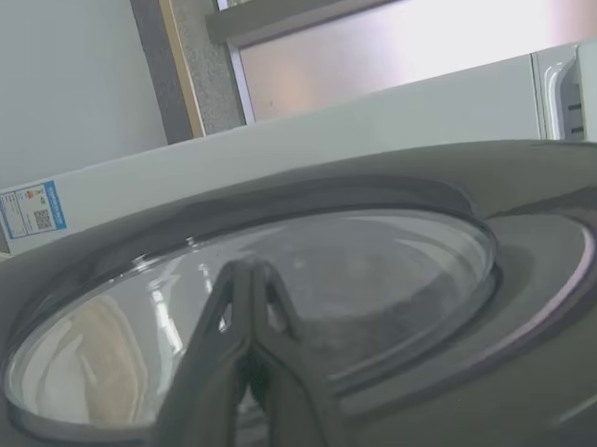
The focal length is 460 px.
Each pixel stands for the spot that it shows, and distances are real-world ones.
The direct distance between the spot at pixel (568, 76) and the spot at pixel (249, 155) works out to 12.6 in.
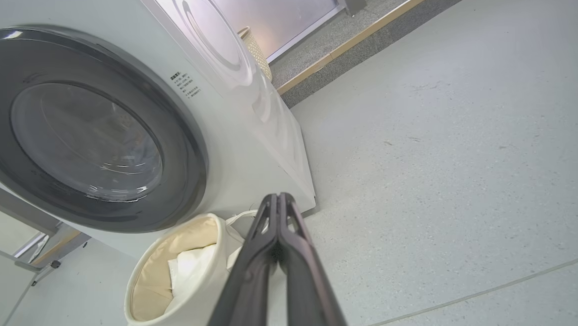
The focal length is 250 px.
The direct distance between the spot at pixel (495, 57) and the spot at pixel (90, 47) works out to 37.6 in.
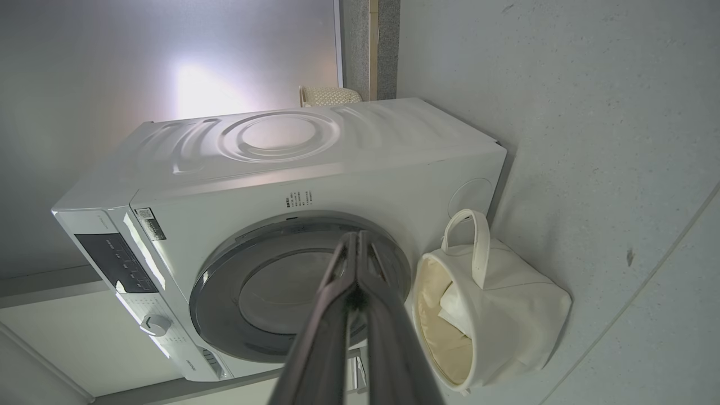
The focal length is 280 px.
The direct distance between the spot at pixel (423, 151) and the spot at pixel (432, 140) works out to 2.3 in.
